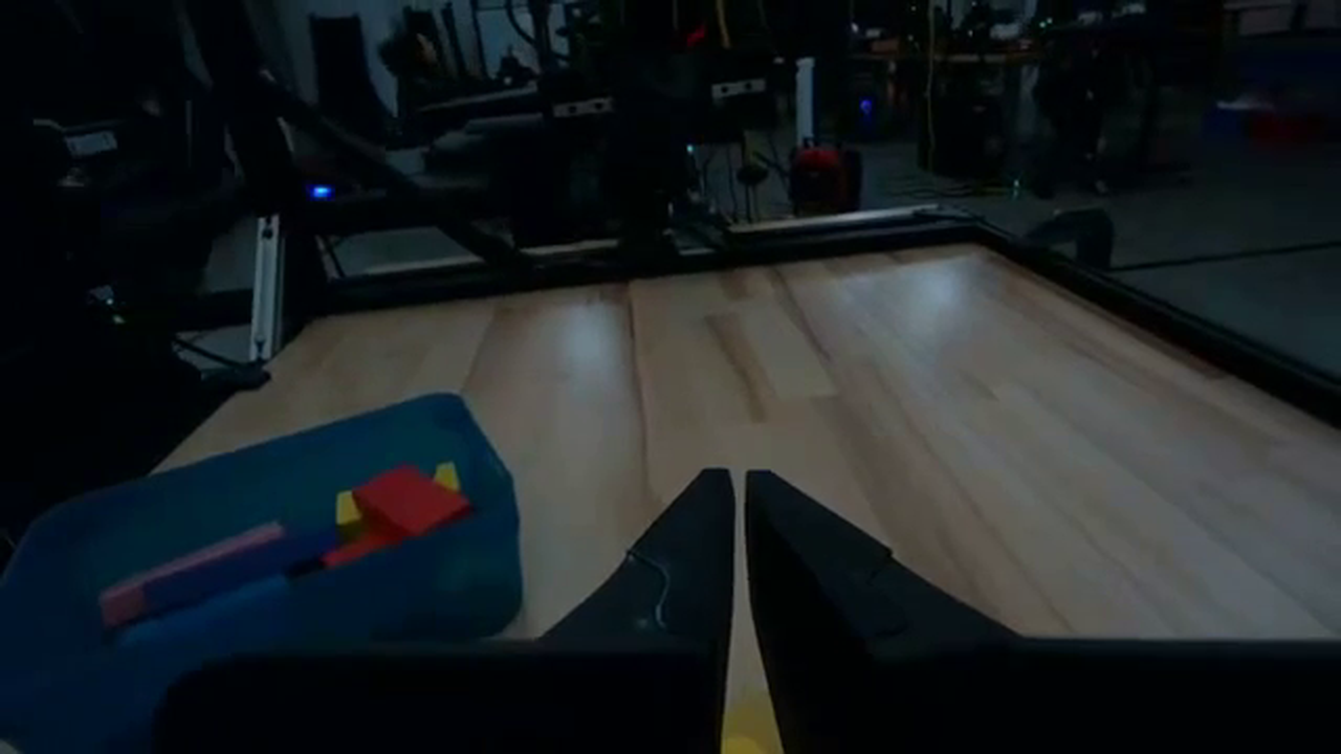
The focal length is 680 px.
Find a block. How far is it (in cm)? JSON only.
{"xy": [407, 503], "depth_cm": 30.9}
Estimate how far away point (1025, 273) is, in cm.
65.4
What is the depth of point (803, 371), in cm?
50.5
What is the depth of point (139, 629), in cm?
28.1
